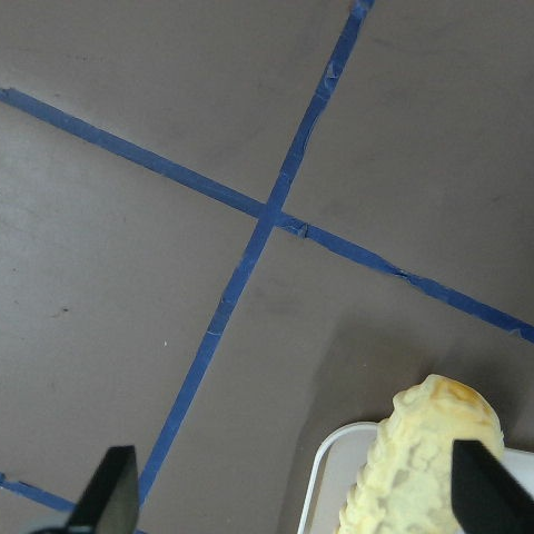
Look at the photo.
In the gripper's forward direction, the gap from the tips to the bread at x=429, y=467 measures 4.8in.
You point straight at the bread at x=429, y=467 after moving 3.4in right and 2.7in down.
